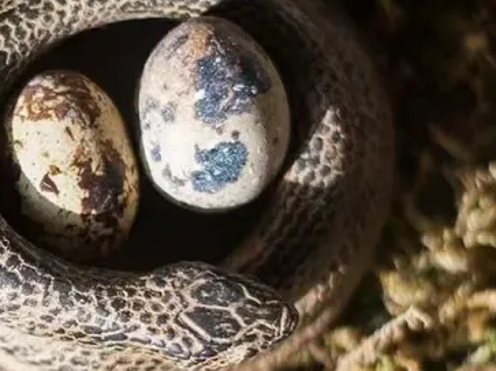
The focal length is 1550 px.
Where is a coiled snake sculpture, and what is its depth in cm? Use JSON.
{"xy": [103, 311], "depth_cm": 25.8}
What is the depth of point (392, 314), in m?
0.290
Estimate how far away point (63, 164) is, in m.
0.259
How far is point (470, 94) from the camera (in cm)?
29.8
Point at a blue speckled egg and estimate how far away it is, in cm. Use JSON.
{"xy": [212, 116], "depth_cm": 25.5}
